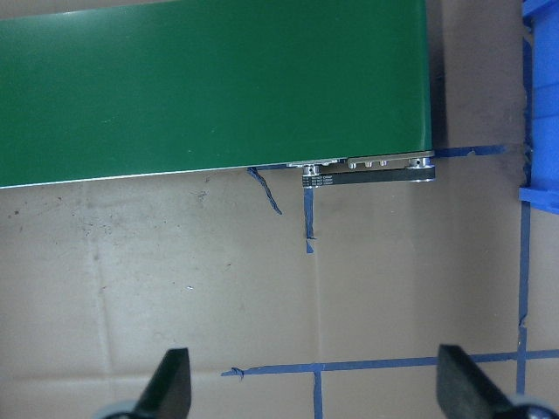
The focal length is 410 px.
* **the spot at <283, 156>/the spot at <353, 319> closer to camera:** spot at <283, 156>
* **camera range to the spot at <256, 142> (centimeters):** 37.0
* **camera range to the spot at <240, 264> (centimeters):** 46.0
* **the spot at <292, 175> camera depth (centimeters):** 44.5
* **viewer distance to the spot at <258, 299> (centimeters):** 46.5
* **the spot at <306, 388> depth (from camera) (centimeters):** 47.9
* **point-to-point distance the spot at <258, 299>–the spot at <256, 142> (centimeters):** 19.0
